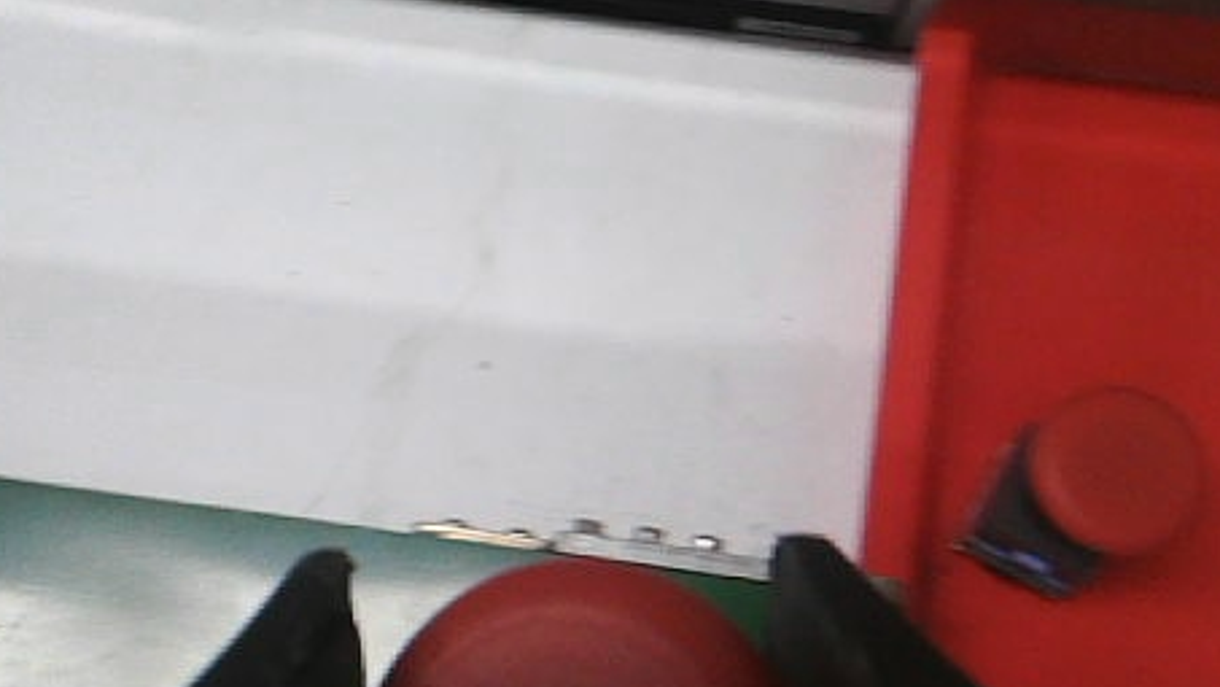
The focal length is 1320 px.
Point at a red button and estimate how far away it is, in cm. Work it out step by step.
Pixel: (1113, 459)
Opposite edges: (1030, 471), (1199, 471)
Size in pixels = 1199 − 1030 = 169 px
Real size ≈ 3.6 cm
Depth = focal length × real size / size in pixels = 1320 × 3.6 / 169 = 28.1 cm
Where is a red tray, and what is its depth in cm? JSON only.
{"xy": [1172, 208], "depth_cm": 39.8}
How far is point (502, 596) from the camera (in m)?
0.11
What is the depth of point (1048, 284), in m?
0.39
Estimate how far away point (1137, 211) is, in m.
0.40
